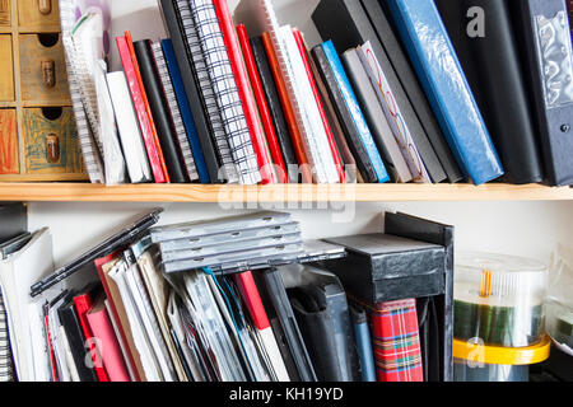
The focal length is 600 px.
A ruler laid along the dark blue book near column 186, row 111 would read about 8.0 inches.
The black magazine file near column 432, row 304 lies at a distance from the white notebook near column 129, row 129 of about 19.6 inches.
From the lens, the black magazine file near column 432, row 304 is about 34.7 inches away.
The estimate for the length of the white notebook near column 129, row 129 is 6.0 inches.
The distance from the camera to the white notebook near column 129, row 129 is 31.5 inches.
